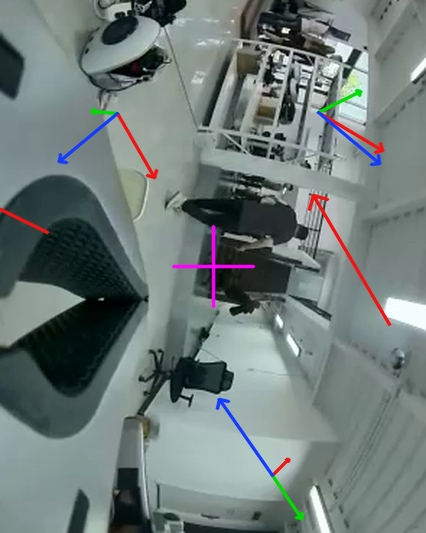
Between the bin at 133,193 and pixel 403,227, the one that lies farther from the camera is pixel 403,227.
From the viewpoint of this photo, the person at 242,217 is 7.8 feet away.
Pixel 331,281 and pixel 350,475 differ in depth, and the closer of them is pixel 350,475.
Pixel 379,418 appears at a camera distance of 5.2 feet.
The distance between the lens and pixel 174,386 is 8.0 feet.
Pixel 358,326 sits 8.6 feet from the camera.
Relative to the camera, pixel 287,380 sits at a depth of 12.1 feet.
